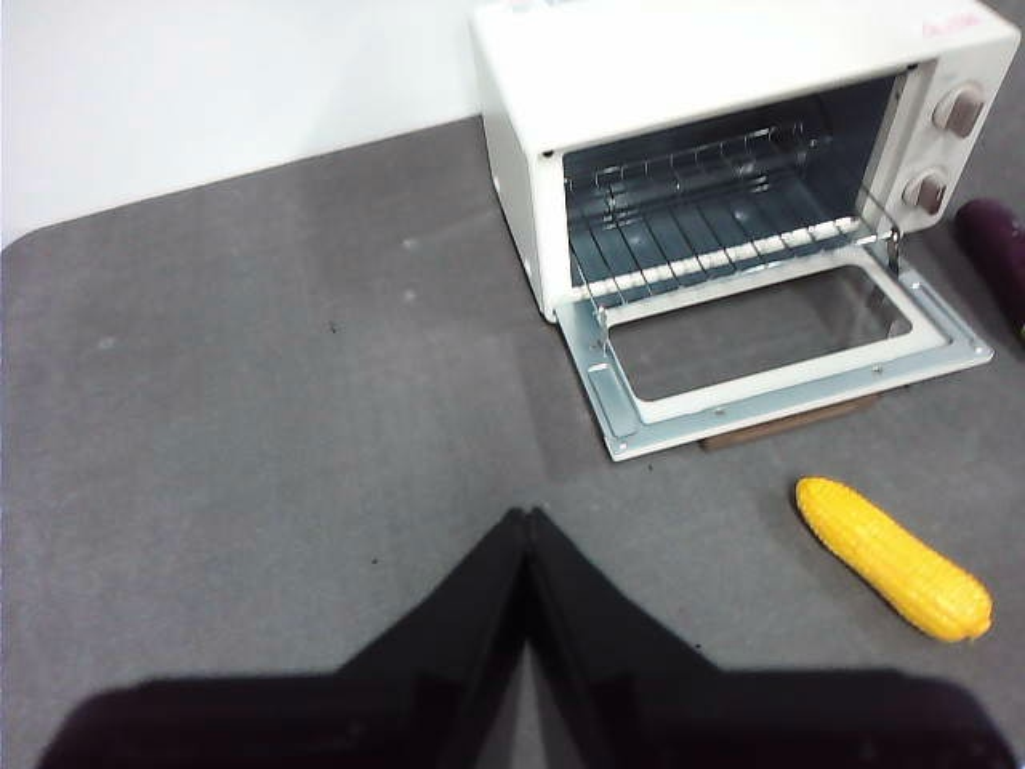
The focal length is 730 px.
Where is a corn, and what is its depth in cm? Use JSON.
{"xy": [934, 593], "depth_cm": 43.9}
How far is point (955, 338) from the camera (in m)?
0.538
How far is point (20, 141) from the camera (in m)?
0.737
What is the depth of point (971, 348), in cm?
52.9
